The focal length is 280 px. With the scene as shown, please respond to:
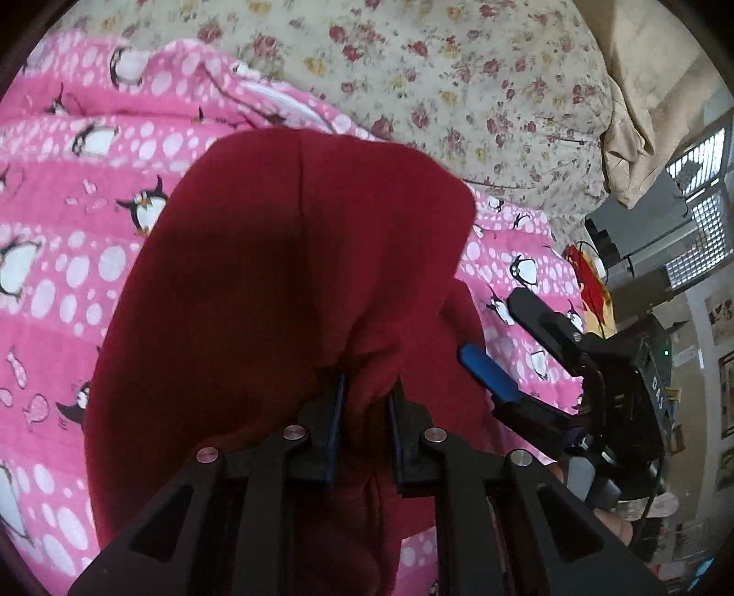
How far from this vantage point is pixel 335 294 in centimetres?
12.2

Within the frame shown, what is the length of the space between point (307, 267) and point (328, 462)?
0.281 ft

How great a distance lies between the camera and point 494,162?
14.10 inches

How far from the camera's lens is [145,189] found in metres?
0.146

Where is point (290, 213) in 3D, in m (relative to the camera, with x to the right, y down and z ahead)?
(-0.036, -0.044, 0.123)

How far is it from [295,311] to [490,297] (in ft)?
0.922

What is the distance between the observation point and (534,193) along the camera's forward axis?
0.416 meters

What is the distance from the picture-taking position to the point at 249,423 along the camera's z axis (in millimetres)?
108

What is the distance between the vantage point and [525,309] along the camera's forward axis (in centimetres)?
12.1

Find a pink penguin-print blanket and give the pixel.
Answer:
[69,257]

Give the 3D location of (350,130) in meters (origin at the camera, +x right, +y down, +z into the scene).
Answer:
(-0.017, -0.178, 0.244)

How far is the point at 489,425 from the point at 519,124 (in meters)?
0.459

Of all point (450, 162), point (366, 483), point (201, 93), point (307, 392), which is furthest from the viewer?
point (450, 162)

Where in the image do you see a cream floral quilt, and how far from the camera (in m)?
(459, 83), 0.278 m

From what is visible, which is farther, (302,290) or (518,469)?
(302,290)

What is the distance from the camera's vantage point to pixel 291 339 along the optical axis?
124 millimetres

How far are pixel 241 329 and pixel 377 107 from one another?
0.271 meters

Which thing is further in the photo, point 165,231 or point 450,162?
point 450,162

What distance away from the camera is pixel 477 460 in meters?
0.066

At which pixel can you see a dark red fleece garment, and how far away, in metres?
(285,294), 0.125 metres
